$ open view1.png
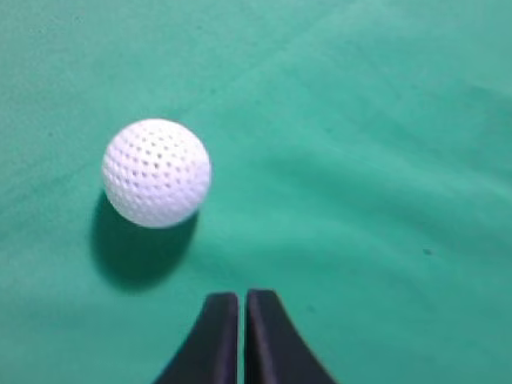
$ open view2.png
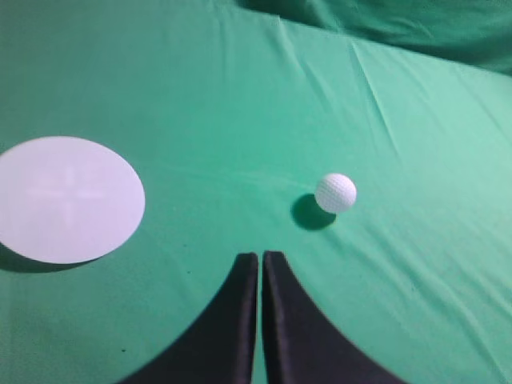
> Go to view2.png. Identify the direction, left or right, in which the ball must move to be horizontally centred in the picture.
left
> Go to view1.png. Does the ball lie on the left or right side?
left
